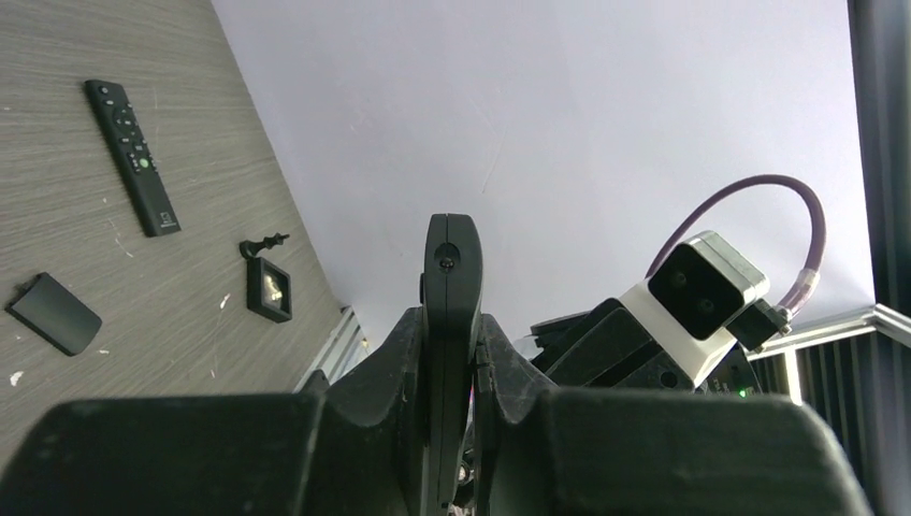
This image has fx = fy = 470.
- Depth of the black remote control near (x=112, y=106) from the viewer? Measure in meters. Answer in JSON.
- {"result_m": 0.435}
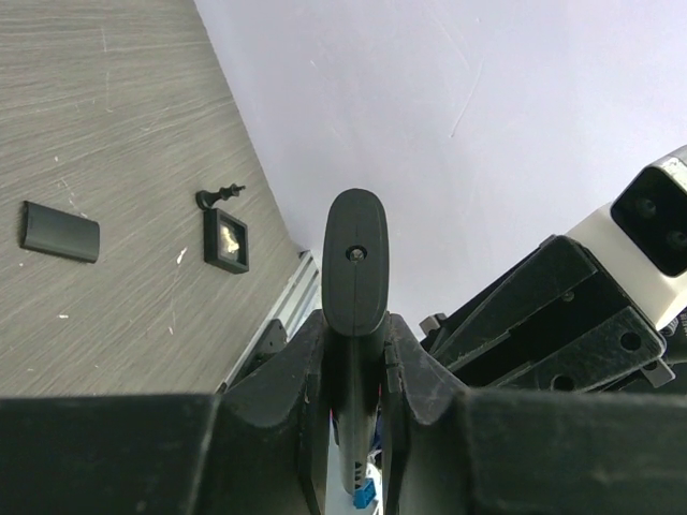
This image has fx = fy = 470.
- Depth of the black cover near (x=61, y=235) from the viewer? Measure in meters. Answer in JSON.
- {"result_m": 0.381}
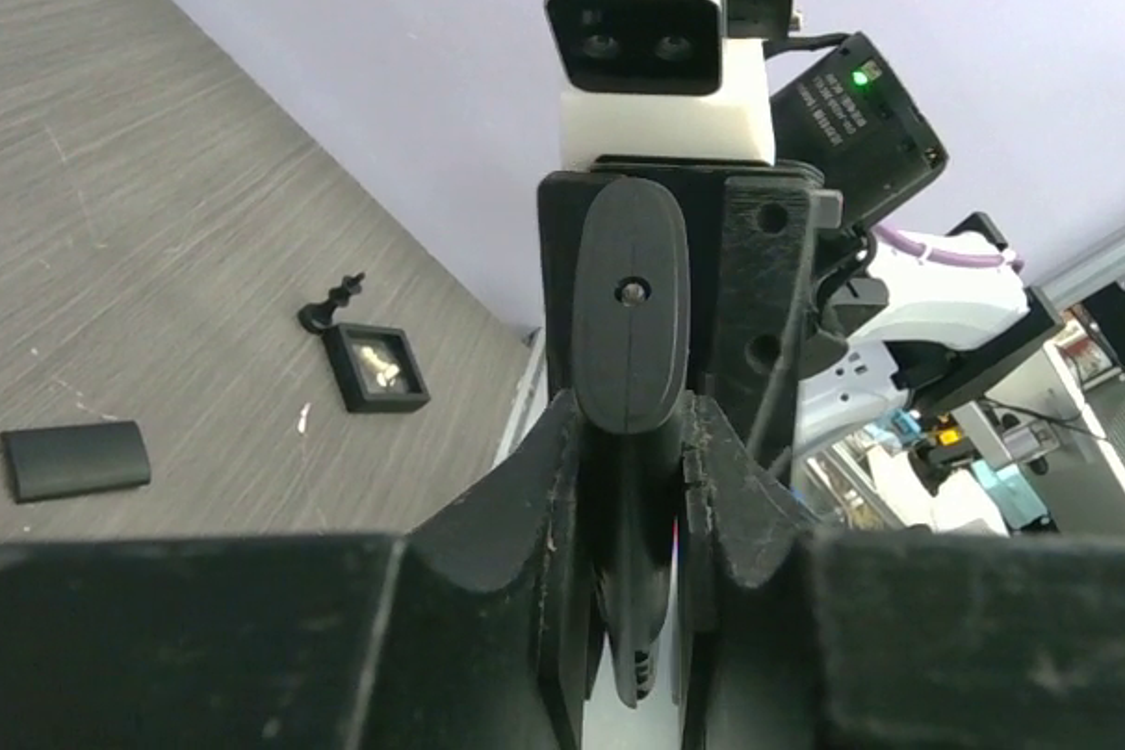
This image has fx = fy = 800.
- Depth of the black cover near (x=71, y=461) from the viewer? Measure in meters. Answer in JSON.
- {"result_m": 0.413}
